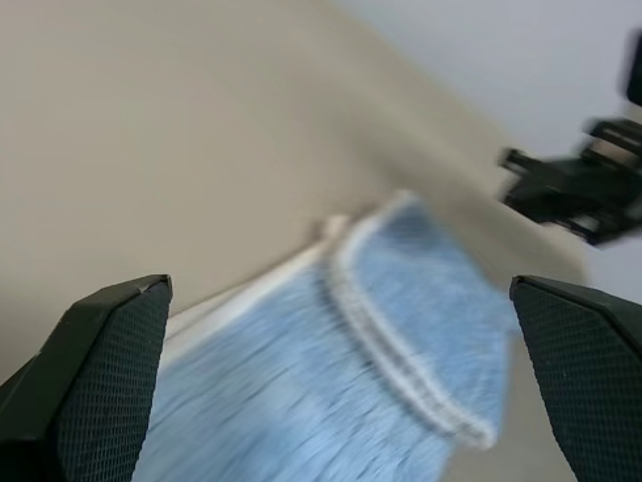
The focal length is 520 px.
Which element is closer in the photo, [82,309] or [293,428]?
[82,309]

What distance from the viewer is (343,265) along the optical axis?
0.258m

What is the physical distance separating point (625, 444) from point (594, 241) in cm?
23.4

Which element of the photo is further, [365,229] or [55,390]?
[365,229]

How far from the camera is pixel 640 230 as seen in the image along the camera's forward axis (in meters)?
0.271

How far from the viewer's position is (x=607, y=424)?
74mm

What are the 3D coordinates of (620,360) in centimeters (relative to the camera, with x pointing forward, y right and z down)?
(7.2, 4.0, 1.6)

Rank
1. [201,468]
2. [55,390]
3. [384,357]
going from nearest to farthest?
[55,390] < [201,468] < [384,357]

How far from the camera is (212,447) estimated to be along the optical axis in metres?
0.161

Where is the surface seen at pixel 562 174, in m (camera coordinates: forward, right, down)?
(0.267, 0.121, -0.034)

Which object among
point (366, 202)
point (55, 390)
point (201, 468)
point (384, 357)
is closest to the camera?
point (55, 390)

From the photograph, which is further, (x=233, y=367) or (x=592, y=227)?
(x=592, y=227)

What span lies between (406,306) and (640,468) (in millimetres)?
205

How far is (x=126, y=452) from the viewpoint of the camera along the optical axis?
0.251ft

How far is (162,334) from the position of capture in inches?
3.79

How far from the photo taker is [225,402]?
17.5 centimetres

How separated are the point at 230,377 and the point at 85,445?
123mm

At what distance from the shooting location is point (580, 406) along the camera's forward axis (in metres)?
0.081

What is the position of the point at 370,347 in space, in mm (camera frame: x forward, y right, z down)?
(235, 22, 48)

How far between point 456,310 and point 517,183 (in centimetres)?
7.8

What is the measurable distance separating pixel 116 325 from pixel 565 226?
0.870 ft

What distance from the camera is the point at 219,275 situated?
0.695 feet

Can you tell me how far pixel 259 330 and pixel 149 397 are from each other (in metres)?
0.118
